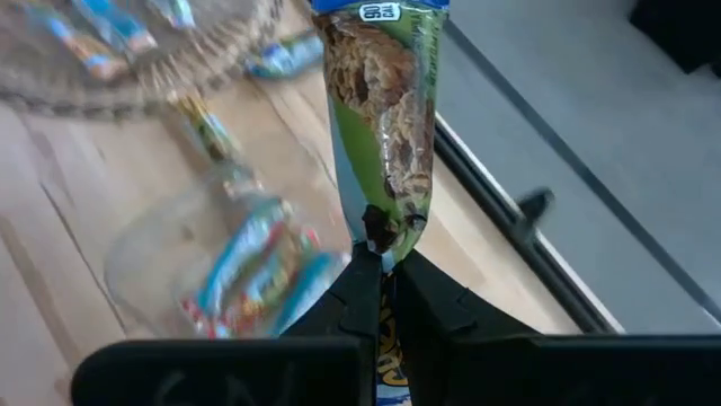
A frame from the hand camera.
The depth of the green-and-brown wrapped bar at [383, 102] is 9.4 cm.
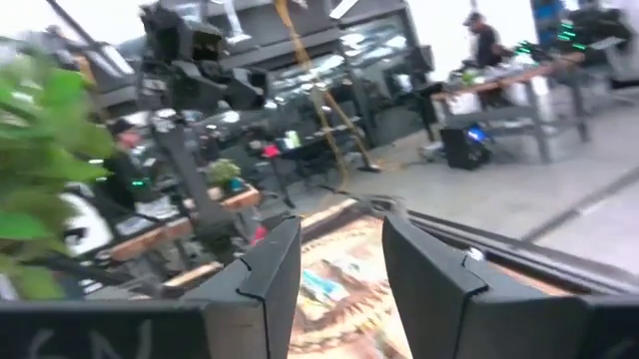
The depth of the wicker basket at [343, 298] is 49.8 cm.
